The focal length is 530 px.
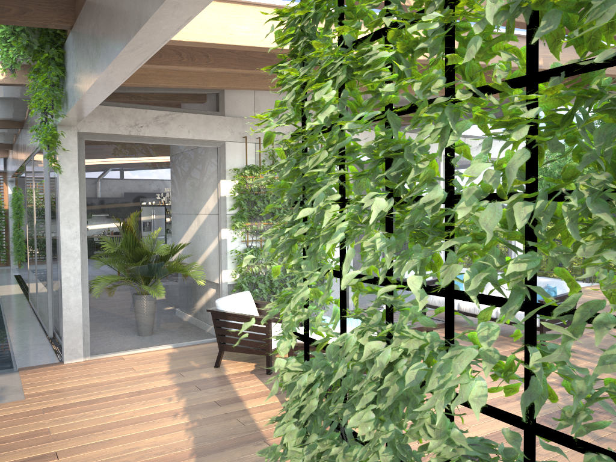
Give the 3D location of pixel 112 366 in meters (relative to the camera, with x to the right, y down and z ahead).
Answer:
(-2.19, 1.52, 5.99)

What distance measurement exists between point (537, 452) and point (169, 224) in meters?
4.79

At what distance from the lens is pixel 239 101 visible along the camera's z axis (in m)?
7.18

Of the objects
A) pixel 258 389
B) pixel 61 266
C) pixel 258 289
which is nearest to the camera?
pixel 258 389

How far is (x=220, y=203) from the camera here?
706cm

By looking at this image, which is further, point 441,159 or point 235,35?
point 235,35

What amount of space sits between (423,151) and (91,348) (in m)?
6.05

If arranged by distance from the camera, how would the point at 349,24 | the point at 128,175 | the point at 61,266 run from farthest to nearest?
the point at 128,175 > the point at 61,266 > the point at 349,24

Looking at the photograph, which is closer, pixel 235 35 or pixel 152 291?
pixel 235 35

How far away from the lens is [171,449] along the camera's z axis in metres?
3.89

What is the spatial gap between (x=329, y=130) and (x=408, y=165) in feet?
1.22

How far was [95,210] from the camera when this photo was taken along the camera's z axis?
6.28 m

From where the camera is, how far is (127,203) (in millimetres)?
6469

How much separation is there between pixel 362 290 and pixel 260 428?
3251 mm

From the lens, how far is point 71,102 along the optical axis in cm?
502

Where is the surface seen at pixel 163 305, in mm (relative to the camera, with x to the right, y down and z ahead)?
(-1820, 938, 6739)

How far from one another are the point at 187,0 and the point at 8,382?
4.70 meters

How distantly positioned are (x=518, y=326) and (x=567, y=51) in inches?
286

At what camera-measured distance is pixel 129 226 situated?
648cm

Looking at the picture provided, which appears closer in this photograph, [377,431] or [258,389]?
[377,431]

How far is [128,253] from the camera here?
6492 millimetres

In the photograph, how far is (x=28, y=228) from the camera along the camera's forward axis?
1020 centimetres

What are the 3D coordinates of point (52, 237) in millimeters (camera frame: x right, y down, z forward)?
(-3650, 90, 7607)
